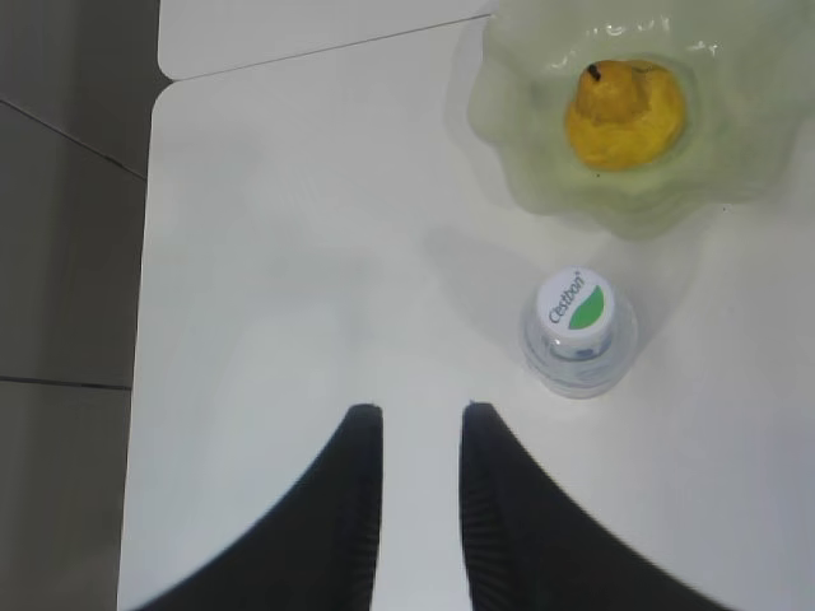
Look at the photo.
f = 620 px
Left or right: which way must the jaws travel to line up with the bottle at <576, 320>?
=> right
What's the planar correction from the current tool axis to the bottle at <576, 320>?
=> right 0.066 m / down 0.033 m
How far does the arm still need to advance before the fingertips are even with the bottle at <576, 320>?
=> 0.135 m
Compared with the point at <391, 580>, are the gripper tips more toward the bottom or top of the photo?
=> top
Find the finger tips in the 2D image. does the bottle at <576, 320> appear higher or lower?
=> higher
